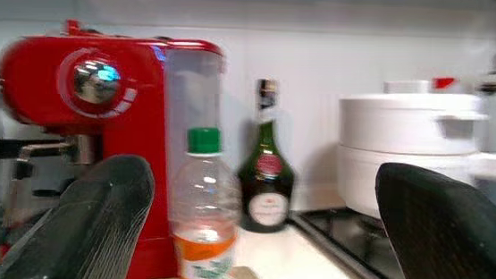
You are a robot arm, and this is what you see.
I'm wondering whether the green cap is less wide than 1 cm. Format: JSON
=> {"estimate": false}
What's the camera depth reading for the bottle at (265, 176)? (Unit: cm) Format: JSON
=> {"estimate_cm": 55.5}
